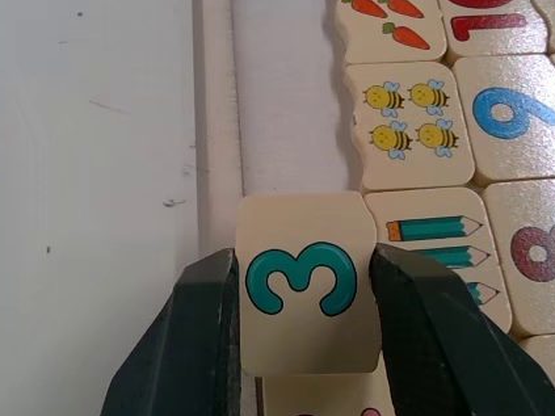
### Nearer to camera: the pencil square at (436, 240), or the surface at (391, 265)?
the surface at (391, 265)

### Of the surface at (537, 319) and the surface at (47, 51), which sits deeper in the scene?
the surface at (47, 51)

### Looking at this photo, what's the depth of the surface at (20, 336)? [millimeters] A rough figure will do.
111 mm

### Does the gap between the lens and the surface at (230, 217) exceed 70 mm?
yes

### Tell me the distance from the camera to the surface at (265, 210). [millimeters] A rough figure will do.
103 mm

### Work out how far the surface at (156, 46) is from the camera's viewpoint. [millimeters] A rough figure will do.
141 mm

